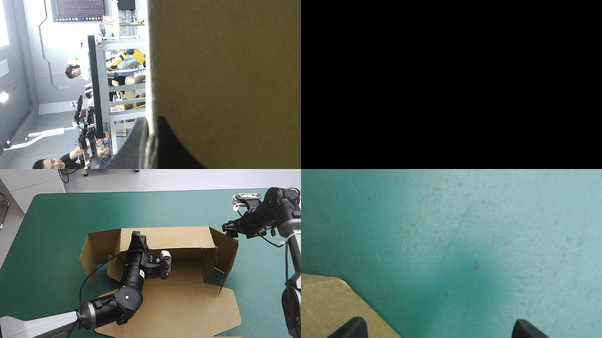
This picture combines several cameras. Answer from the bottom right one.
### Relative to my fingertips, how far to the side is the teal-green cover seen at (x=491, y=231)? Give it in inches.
I need to move sideways to line up with the teal-green cover seen at (x=491, y=231), and the move is 1.9 inches right.

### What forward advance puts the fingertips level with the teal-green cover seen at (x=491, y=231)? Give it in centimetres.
In the pointing direction, the distance still to close between the jaws and the teal-green cover seen at (x=491, y=231) is 13.4 centimetres.

